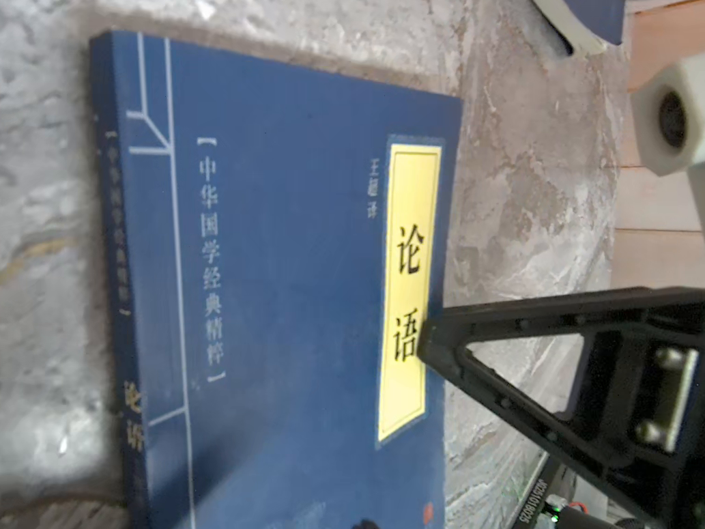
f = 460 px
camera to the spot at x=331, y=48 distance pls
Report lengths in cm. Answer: 13.0
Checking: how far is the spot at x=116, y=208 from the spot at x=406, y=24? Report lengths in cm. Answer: 12.0
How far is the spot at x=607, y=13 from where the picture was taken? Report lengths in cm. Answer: 28.6
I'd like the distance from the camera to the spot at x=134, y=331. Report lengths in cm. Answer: 7.9
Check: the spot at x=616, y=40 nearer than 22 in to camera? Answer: yep
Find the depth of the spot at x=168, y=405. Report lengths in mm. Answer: 85
